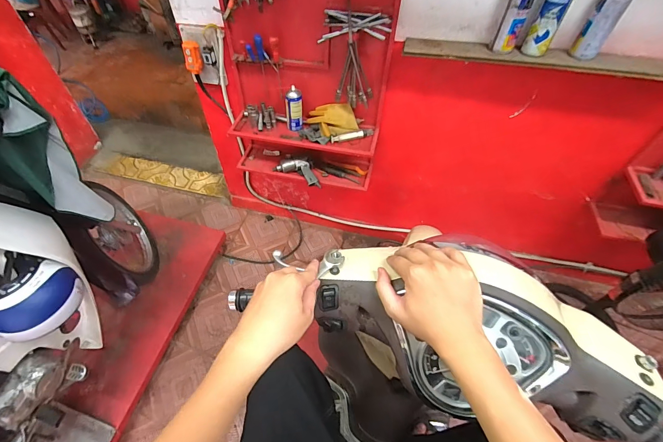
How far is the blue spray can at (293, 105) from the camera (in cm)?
129.3
